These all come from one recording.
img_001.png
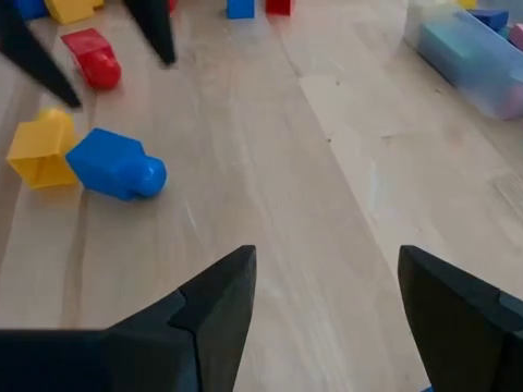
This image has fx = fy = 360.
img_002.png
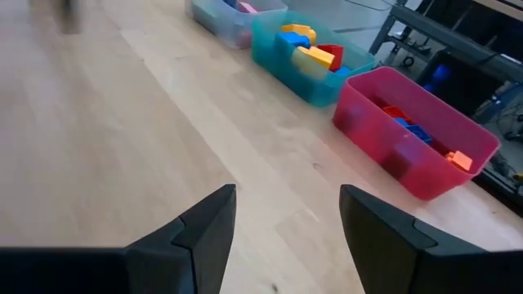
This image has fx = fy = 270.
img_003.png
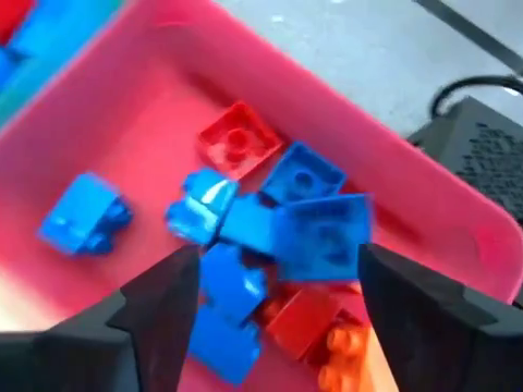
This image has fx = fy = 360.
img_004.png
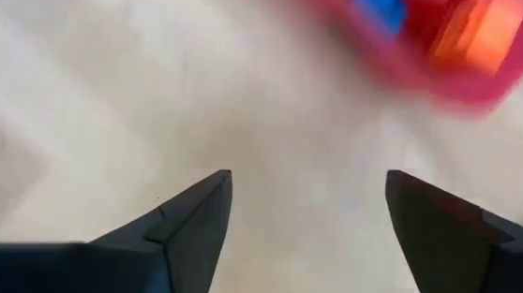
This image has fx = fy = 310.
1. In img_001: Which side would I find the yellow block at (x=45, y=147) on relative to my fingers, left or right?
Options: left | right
left
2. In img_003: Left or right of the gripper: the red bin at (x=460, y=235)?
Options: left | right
right
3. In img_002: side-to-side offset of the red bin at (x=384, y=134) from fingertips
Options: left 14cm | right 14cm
right 14cm
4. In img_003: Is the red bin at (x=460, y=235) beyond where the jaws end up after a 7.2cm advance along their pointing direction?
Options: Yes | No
No
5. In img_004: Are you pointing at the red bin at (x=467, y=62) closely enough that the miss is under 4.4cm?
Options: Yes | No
No
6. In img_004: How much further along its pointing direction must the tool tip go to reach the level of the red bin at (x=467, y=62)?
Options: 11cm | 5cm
5cm
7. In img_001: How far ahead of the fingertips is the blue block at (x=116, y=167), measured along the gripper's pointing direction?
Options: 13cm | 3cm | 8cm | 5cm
13cm
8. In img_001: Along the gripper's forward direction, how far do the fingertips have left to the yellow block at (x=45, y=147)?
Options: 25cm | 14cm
14cm
